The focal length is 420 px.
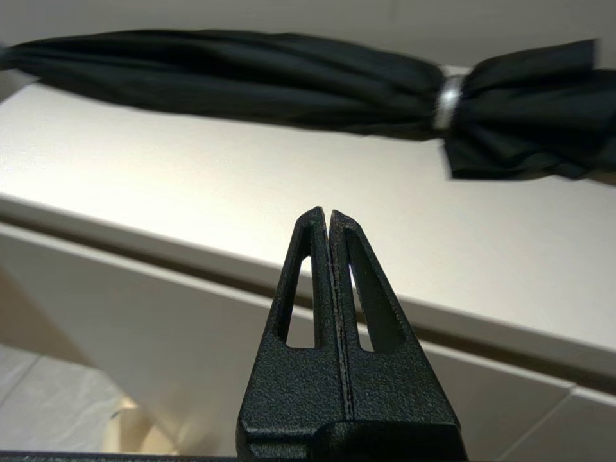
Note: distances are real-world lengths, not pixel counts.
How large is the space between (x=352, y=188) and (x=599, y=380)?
0.625 feet

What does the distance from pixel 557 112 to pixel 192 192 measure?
0.255 m

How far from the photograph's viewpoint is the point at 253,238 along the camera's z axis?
0.913ft

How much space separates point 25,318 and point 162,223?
3.190 feet

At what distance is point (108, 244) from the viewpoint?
1.049 ft

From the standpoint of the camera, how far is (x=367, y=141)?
1.103 ft

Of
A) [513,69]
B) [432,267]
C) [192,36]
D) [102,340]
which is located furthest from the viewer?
[102,340]

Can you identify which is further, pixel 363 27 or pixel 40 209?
pixel 363 27

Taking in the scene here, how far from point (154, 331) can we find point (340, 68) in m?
0.304

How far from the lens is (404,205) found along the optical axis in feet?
0.953

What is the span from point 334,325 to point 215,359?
14.48 inches

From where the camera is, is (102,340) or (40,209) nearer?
(40,209)

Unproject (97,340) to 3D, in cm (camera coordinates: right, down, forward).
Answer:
(-26.5, 13.7, 50.9)

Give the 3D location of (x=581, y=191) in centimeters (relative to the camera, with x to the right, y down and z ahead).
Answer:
(18.8, -2.7, 29.2)

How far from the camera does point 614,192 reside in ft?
0.949

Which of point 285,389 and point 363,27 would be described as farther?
point 363,27

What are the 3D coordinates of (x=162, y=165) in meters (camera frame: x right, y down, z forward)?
(-0.118, -0.052, 0.331)

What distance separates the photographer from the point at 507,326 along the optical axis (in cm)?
23.1

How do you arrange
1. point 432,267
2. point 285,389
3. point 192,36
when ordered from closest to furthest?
point 285,389
point 432,267
point 192,36

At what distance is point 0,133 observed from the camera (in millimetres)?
376

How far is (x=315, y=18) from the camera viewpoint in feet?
1.519

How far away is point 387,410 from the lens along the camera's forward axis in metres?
0.069

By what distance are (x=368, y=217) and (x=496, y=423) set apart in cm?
19.4
